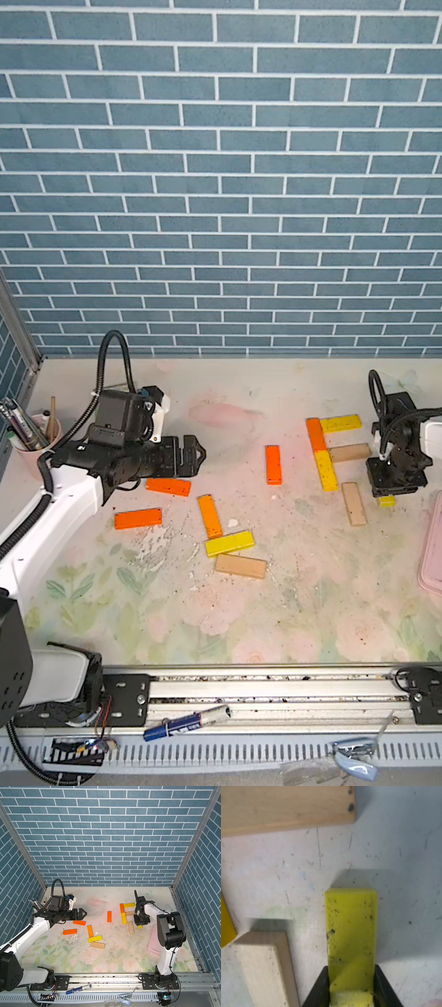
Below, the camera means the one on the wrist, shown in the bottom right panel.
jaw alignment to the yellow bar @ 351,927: 0 cm to the right; 4 cm up
